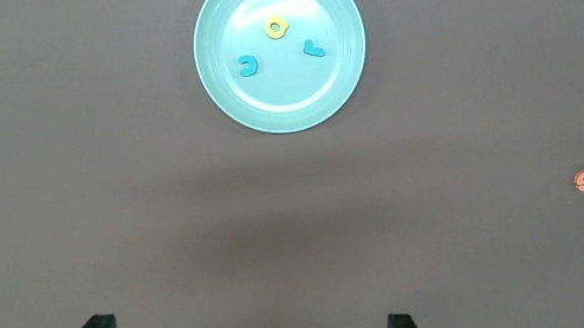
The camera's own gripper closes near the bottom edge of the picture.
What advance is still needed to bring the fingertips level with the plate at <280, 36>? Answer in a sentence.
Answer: Measured along the approach axis, the fingertips are short of the plate at <280, 36> by 39.2 cm.
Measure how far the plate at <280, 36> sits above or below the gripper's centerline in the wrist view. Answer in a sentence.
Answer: In the tool frame, the up-or-down offset from the tool line to the plate at <280, 36> is 16.4 cm up.
